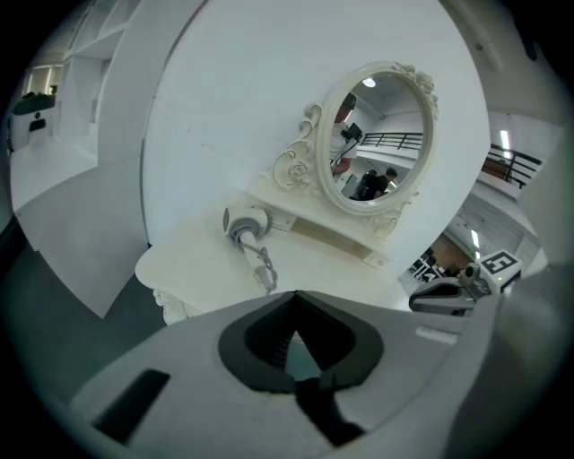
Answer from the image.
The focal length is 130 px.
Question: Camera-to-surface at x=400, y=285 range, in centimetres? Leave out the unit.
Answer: 60.1

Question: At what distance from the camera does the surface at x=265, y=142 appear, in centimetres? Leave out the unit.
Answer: 44.8

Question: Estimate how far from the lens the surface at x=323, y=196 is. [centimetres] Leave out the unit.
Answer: 52.5

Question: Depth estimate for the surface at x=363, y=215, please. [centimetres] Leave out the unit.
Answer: 56.6

